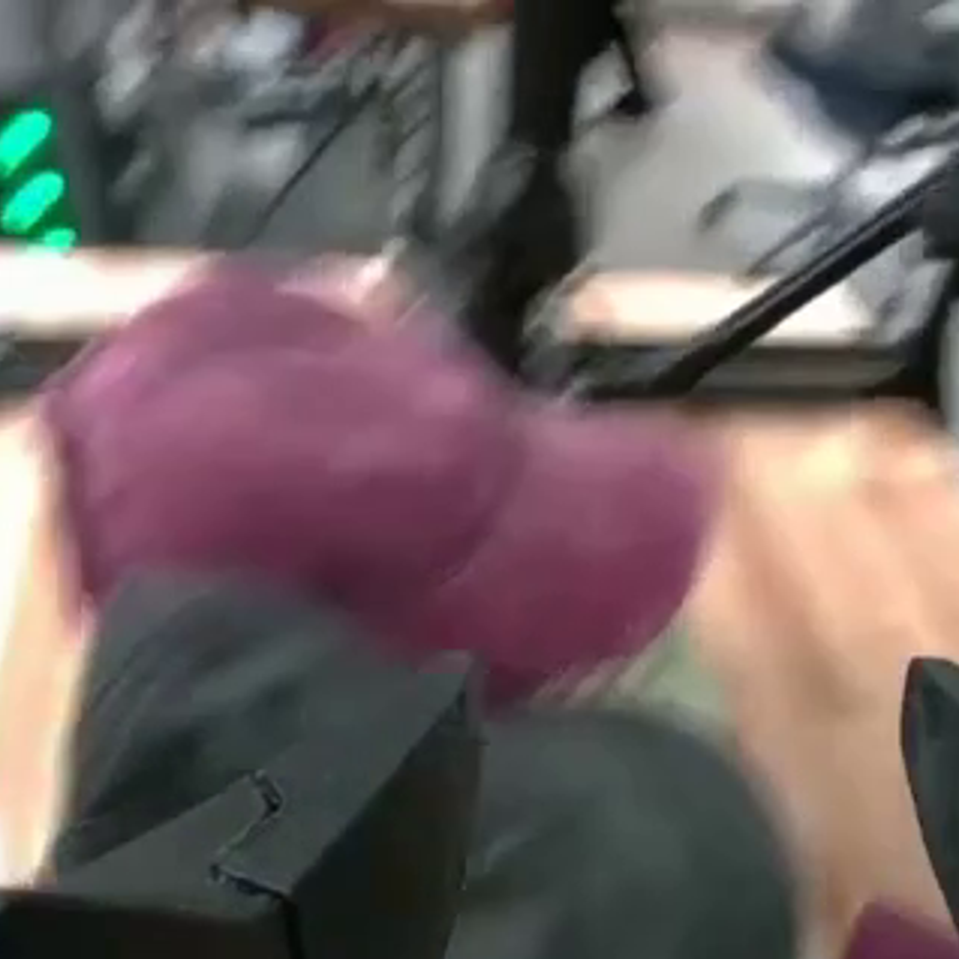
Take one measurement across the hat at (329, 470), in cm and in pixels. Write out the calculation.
True span ≈ 22.9 cm
Edge pixels: (45, 398), (694, 563)
Apparent span = √((694 − 45)² + (563 − 398)²) = 670 px
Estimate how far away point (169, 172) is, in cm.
227.5
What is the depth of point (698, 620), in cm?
61.4
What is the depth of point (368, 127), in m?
2.570
